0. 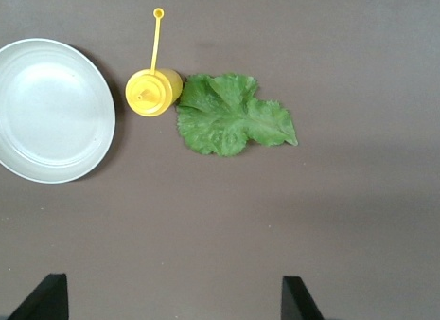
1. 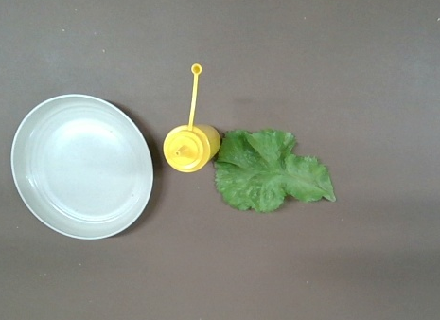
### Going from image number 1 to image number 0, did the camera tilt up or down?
down

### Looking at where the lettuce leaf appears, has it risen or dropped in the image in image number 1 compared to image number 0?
dropped

